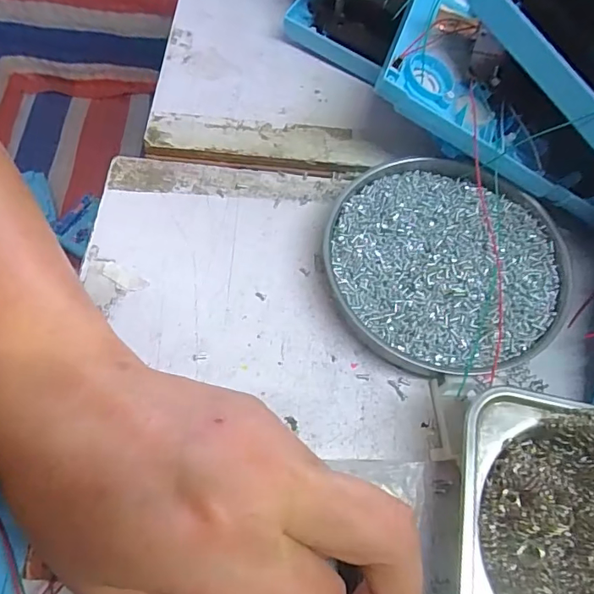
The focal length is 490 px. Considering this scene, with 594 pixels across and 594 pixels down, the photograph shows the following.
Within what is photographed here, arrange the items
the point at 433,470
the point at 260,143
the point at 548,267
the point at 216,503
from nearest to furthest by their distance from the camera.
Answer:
the point at 216,503 → the point at 433,470 → the point at 548,267 → the point at 260,143

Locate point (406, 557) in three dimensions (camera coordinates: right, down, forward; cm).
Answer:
(3.1, 7.4, 14.1)

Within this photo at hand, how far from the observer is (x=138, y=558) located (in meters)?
0.13

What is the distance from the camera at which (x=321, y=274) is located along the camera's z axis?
0.959 ft

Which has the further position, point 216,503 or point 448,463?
point 448,463

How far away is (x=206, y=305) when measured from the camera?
0.28 meters

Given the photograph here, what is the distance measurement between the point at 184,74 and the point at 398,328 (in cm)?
23.0

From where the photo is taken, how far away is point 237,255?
0.30 meters

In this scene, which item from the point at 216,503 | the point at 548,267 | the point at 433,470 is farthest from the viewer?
the point at 548,267

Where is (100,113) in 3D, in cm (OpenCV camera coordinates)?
(-48.5, -45.1, 122.0)

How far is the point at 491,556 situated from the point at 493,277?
0.15 m

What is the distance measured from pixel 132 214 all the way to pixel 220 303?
0.08 metres

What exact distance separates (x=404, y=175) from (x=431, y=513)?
0.634 ft

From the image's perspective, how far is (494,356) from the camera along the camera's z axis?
257mm

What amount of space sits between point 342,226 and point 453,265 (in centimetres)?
6.9

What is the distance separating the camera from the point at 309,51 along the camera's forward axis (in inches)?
14.10

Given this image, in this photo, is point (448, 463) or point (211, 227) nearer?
point (448, 463)

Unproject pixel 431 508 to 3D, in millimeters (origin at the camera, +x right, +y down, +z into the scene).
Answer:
(66, 104, 244)

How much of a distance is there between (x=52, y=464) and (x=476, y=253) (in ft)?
0.80

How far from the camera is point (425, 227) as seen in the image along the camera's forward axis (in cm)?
29.9

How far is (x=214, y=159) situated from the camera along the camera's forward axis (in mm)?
320

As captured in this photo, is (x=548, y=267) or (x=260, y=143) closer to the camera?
(x=548, y=267)

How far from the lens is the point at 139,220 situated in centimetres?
30.3
